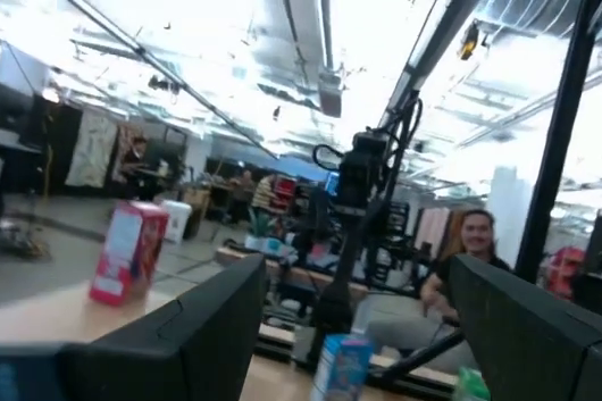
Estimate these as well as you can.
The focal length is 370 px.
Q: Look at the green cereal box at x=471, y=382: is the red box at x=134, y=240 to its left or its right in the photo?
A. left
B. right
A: A
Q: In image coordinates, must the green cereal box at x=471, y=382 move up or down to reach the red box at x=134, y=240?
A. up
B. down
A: A
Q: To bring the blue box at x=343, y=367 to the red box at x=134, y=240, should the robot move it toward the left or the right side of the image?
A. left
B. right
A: A
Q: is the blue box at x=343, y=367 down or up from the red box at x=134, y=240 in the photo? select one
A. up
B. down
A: B
